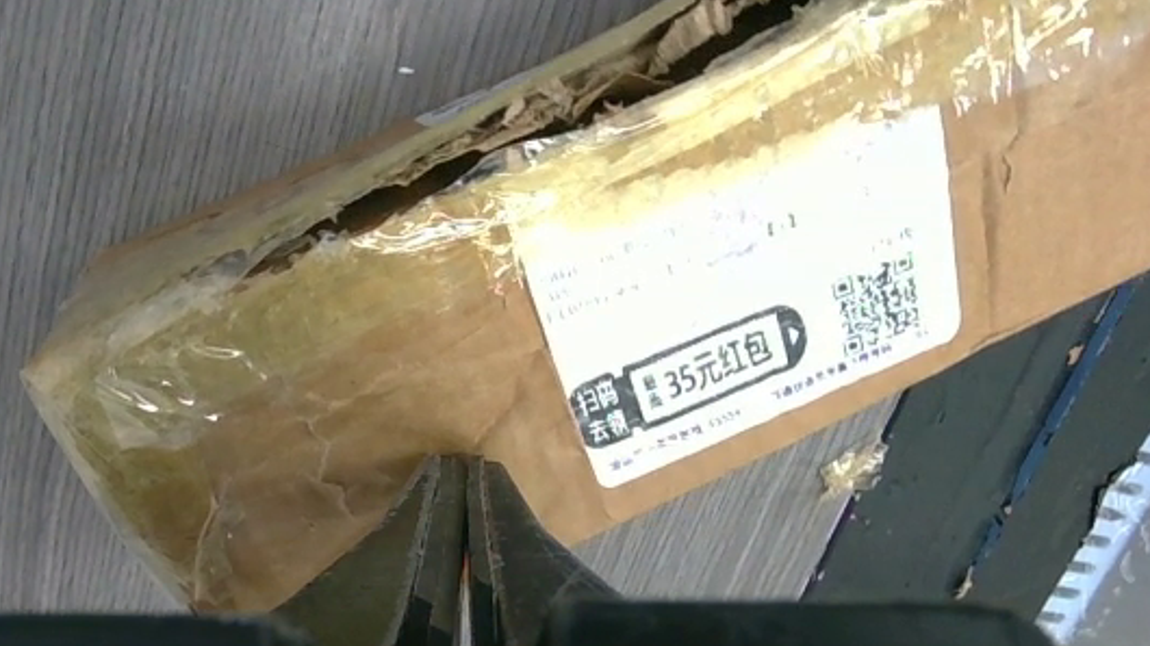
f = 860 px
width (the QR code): 0.6 inches
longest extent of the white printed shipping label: 3.0 inches
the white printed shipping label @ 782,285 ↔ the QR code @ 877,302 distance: 0.8 inches
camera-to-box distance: 5.5 inches
